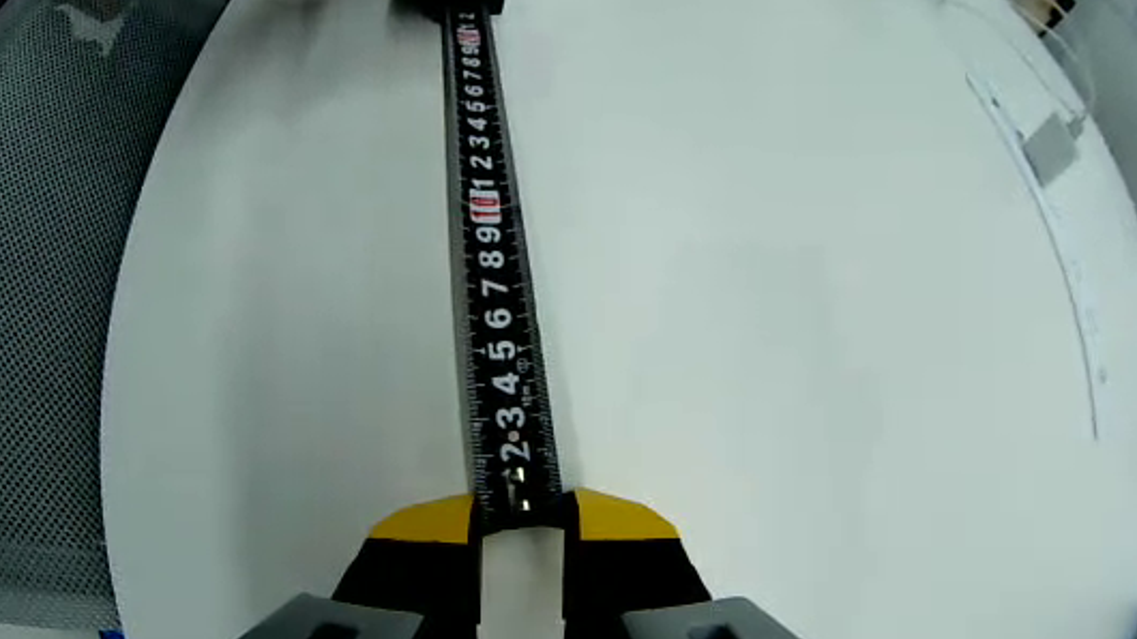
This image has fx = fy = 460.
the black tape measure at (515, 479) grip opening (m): 0.02
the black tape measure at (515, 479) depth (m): 0.11
